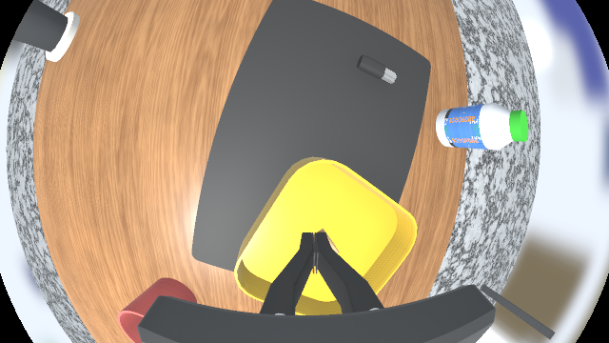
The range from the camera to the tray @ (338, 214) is 197 mm.
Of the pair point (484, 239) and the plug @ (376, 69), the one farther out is point (484, 239).
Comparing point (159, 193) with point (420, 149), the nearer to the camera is point (159, 193).
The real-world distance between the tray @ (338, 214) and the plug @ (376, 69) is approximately 153 mm.
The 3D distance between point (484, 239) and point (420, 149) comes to 2541 mm.
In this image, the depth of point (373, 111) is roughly 192 mm.
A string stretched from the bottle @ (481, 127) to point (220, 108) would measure 256 mm.
